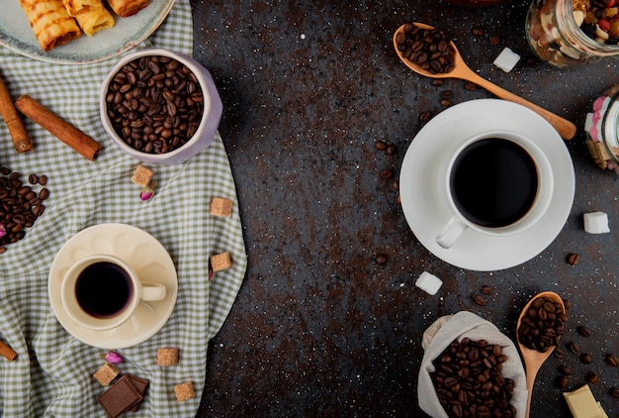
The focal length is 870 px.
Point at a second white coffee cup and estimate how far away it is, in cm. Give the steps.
Pixel: (105, 292)
Edges: (60, 293), (165, 289)
Size in the image = sqrt((165 - 60)^2 + (293 - 289)^2) = 105 px
Actual size: about 8.6 cm
Distance = focal length * actual size / size in the image = 870 * 8.6 / 105 = 71.3 cm
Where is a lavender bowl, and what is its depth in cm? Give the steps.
Pixel: (202, 128)
Edges: (100, 91), (219, 124)
Size in the image = sqrt((219 - 100)^2 + (124 - 91)^2) = 123 px
Actual size: about 10.1 cm
Distance = focal length * actual size / size in the image = 870 * 10.1 / 123 = 71.4 cm
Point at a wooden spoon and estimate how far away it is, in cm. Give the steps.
Pixel: (486, 84)
Edges: (394, 39), (575, 130)
Size in the image = sqrt((575 - 394)^2 + (130 - 39)^2) = 203 px
Actual size: about 17.5 cm
Distance = focal length * actual size / size in the image = 870 * 17.5 / 203 = 75.0 cm
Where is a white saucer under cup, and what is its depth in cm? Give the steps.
Pixel: (433, 188)
Edges: (421, 129), (546, 246)
Size in the image = sqrt((546 - 421)^2 + (246 - 129)^2) = 171 px
Actual size: about 14.0 cm
Distance = focal length * actual size / size in the image = 870 * 14.0 / 171 = 71.2 cm
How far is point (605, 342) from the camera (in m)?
0.772
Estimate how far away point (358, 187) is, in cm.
76.9
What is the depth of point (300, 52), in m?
0.769
